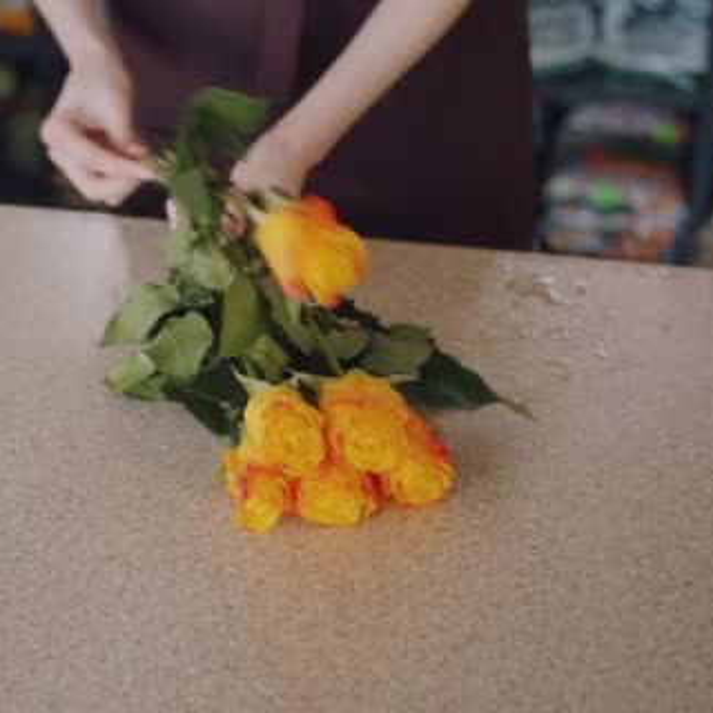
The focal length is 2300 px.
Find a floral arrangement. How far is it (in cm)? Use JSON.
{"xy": [281, 344], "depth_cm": 178.8}
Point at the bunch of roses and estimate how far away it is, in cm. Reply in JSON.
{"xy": [333, 455], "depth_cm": 171.7}
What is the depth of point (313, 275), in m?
1.65
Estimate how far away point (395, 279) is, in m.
2.12
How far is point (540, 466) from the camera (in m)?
1.82
